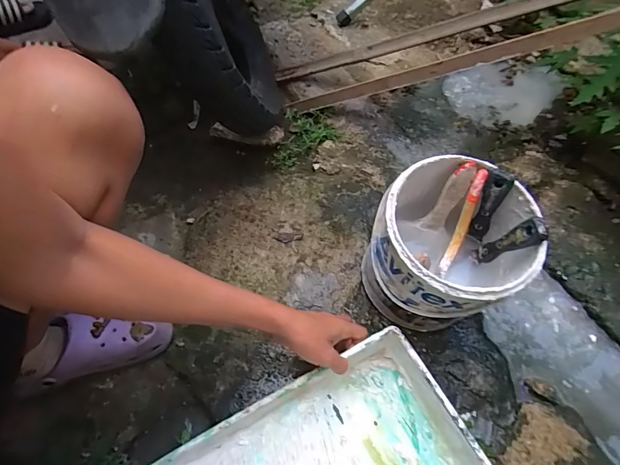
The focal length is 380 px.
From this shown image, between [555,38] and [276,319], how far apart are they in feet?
2.023

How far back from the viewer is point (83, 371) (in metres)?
0.512

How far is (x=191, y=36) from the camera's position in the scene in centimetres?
45.4

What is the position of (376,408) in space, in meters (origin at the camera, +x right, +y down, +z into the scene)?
(0.088, 0.234, 0.508)

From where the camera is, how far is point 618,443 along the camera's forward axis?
49.6 cm

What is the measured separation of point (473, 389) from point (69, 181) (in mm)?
535

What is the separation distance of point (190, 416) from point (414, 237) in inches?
15.70

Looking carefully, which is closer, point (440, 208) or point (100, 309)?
point (100, 309)

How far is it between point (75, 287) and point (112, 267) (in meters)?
0.031

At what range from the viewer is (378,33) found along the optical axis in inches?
39.00

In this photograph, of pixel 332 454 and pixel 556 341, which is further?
pixel 556 341

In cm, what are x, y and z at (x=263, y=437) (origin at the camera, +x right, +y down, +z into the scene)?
(-5.8, 25.6, 47.7)

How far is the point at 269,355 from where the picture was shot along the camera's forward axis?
1.804 ft

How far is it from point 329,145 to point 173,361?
1.598 ft

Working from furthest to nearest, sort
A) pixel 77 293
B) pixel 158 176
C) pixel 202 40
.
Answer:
pixel 158 176 > pixel 202 40 > pixel 77 293

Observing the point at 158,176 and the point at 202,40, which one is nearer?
the point at 202,40

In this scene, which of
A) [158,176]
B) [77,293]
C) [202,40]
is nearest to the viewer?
[77,293]

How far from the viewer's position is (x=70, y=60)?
30.7 centimetres

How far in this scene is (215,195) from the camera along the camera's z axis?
0.727 m

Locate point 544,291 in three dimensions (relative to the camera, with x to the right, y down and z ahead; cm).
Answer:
(37.3, 9.4, 60.8)

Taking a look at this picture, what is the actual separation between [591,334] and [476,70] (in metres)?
0.650

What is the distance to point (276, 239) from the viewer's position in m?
0.649

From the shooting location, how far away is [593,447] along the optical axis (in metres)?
0.492
